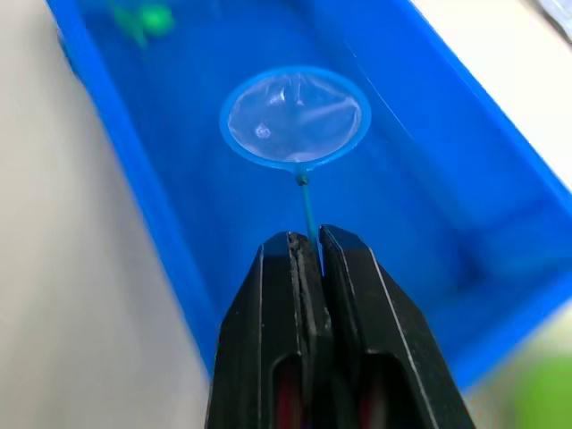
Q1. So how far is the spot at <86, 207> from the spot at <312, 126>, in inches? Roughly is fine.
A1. 5 in

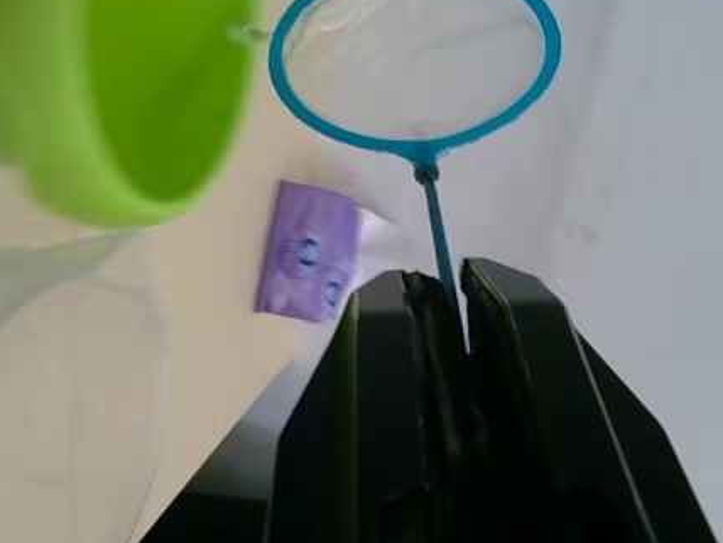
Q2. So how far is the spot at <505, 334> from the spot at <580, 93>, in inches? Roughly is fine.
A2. 25 in

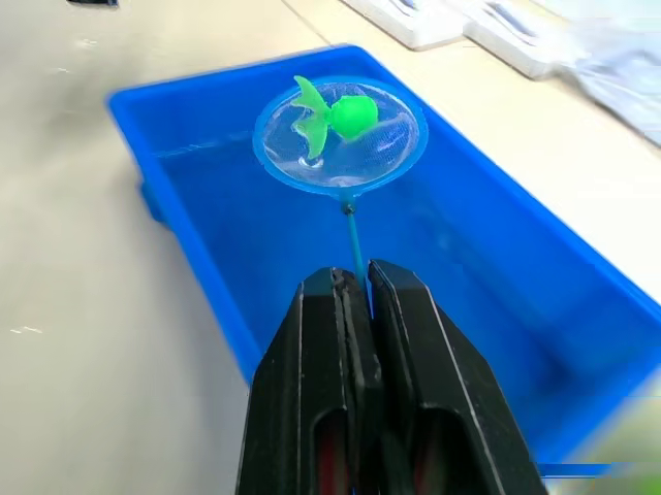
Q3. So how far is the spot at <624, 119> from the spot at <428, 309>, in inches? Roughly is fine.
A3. 21 in

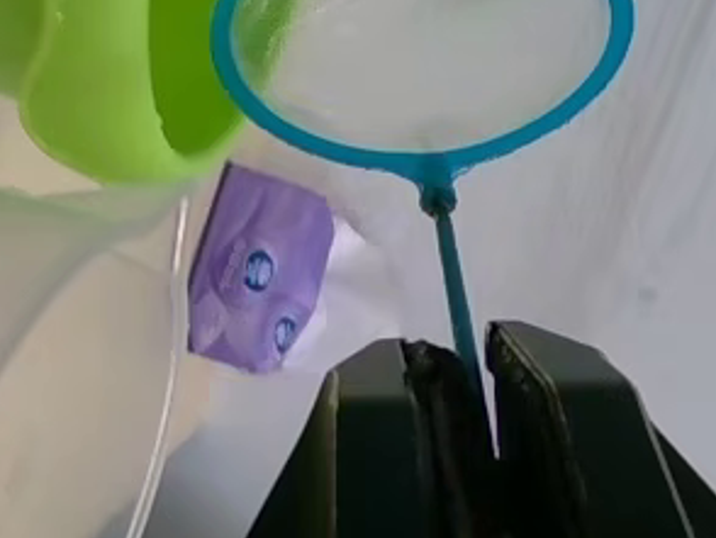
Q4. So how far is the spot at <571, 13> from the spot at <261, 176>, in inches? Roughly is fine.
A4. 17 in

